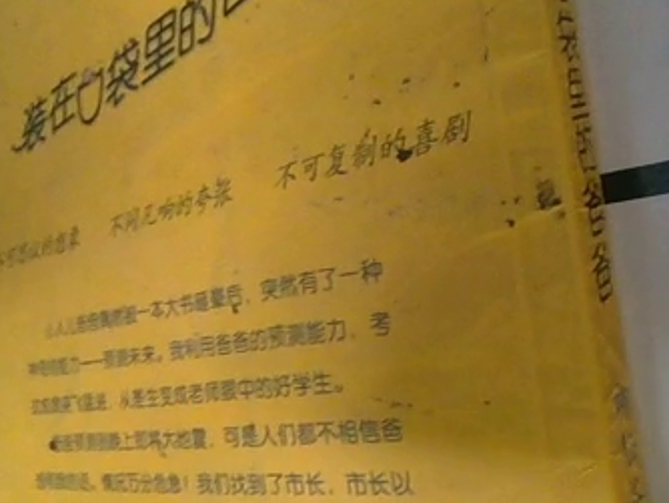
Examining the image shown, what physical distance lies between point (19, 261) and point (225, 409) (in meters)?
0.066

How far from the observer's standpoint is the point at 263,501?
0.121 metres

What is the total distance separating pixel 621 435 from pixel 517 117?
0.040m

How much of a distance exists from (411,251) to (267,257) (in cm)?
2.6

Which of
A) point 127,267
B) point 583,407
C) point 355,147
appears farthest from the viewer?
point 127,267

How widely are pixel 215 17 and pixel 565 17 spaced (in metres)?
0.059

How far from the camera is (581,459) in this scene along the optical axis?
0.295 ft

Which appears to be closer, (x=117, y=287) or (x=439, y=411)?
(x=439, y=411)

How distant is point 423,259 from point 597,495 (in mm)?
36

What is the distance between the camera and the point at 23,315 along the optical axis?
0.166 meters

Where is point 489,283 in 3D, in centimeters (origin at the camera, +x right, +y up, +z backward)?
(1.9, -0.4, -9.7)

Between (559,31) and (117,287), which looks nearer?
(559,31)

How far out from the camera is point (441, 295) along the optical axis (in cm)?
10.2

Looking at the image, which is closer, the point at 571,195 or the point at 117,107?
the point at 571,195

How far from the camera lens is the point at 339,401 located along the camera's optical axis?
0.367 feet

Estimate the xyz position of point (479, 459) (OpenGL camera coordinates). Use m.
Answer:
(0.018, -0.026, -0.098)

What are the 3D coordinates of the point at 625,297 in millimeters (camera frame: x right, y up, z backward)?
(37, -6, -97)

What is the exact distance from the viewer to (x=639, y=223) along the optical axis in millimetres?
96

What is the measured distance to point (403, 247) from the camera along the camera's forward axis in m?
0.106

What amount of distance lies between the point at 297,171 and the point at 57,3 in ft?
0.246

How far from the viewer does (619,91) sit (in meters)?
0.098

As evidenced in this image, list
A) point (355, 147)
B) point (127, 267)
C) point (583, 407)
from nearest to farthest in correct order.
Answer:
1. point (583, 407)
2. point (355, 147)
3. point (127, 267)

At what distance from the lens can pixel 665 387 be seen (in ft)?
0.307
